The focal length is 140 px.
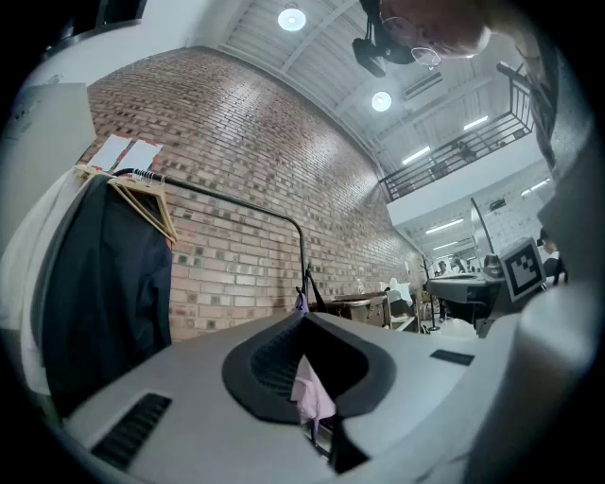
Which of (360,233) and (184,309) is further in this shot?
(360,233)

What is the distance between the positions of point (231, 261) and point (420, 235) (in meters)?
5.701

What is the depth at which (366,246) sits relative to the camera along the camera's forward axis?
74.23 inches

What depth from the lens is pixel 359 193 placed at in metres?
2.352

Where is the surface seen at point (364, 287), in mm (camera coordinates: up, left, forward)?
(-544, -710, 1554)

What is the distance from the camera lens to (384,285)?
106.8 centimetres

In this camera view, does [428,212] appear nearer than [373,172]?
Yes

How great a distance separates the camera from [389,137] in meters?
3.863

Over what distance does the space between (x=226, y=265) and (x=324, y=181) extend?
146.0cm

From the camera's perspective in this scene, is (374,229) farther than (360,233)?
Yes

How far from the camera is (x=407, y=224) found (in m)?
3.369

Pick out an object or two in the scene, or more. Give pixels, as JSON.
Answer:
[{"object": "bag", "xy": [310, 393]}]

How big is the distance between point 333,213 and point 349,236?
34.5 centimetres

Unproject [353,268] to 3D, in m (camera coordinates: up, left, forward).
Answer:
(-0.301, -0.540, 1.499)

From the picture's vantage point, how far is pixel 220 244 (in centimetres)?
73.1

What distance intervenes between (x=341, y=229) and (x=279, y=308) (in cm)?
109.7

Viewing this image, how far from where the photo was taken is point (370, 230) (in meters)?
2.146

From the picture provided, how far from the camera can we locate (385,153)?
4385mm
